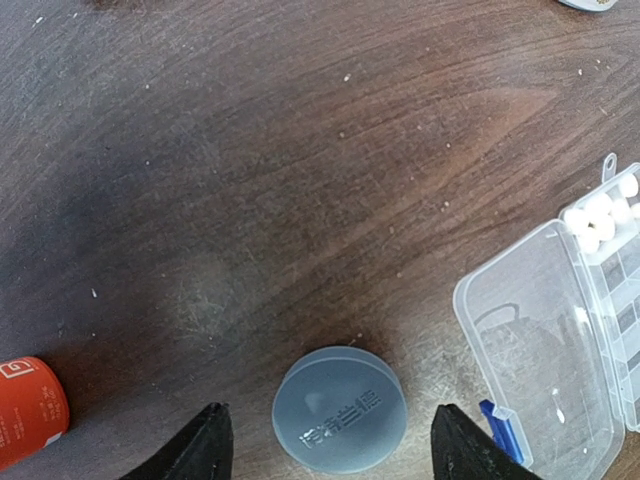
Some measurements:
Q: Is the distance from the camera to the spot at 267,358 greater than the distance to the spot at 291,420? (yes/no)
A: yes
Q: From this vantage point, how far off is the spot at 596,257? I need it in cm.
A: around 12.2 centimetres
Q: How far into the scene is the spot at 404,381, counting from the camera? I need it in cm.
A: around 13.1 centimetres
Q: What's the depth of the spot at 601,385 in this frame? I need it in cm.
A: around 12.3 centimetres
Q: Estimate the distance between the camera and the spot at 421,129. I need it in cm.
A: around 13.5 centimetres
Q: Distance of the spot at 291,420 relative to the spot at 267,29? I need it in cm.
A: around 17.6 centimetres
